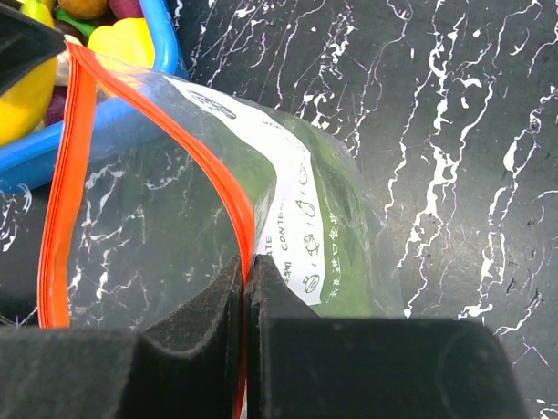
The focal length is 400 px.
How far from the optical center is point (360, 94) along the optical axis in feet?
1.282

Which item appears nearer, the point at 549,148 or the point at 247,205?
the point at 247,205

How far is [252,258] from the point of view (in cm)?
12.9

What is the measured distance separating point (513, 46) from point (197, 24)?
1.047 ft

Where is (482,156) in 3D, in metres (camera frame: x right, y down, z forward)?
(0.184, -0.048, 0.361)

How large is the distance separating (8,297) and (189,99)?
420mm

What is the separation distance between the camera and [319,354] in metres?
0.032

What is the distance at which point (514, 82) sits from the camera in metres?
0.363

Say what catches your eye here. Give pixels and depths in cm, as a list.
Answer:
- zipper (69,167): 16.3 cm

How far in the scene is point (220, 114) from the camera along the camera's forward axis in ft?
0.552

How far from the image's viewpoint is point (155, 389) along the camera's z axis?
0.043 metres

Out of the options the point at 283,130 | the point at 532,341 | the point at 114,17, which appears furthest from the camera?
the point at 114,17

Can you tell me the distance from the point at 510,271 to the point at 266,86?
0.944 feet

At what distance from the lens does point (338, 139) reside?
389 mm

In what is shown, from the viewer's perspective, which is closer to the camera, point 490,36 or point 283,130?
point 283,130

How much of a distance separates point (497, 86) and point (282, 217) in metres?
0.308

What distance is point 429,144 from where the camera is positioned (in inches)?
14.61

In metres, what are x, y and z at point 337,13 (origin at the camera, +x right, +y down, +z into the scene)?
(0.060, -0.200, 0.406)
